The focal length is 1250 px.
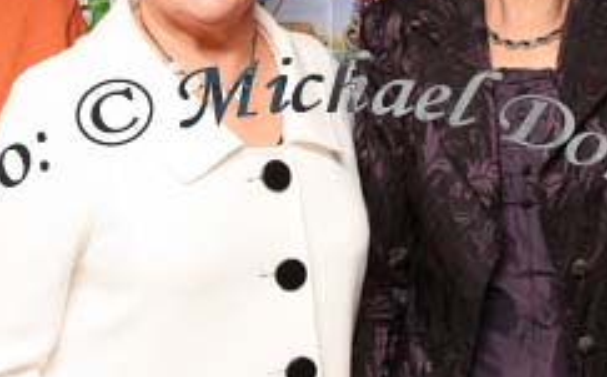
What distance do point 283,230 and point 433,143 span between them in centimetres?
31

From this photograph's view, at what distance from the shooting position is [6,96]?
1601mm

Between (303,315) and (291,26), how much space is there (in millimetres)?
722

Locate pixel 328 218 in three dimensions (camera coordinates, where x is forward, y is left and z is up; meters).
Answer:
(1.51, -0.03, -0.04)

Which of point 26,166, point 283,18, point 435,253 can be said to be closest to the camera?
point 26,166

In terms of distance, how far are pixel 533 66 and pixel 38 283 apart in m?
0.73

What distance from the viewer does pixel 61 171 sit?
4.57 ft

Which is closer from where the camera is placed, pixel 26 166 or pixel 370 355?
pixel 26 166

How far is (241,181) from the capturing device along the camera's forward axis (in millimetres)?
1440

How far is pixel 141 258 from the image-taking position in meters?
1.39

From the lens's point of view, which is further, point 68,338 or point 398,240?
point 398,240

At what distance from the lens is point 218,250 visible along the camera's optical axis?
1.41 metres

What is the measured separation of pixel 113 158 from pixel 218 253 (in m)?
0.16

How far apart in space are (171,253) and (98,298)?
0.31 feet

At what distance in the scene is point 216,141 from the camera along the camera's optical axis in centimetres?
143

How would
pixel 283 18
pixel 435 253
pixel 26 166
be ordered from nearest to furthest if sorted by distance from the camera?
pixel 26 166, pixel 435 253, pixel 283 18

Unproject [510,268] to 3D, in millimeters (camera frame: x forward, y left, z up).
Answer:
(1637, -272, -104)

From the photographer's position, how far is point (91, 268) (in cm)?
140

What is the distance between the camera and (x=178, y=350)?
141 cm

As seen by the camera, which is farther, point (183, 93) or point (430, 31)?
point (430, 31)

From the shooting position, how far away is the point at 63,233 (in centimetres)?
138

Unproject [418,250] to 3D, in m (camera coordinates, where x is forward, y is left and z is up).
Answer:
(1.69, -0.16, -0.08)

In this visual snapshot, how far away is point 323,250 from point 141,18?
1.19 feet
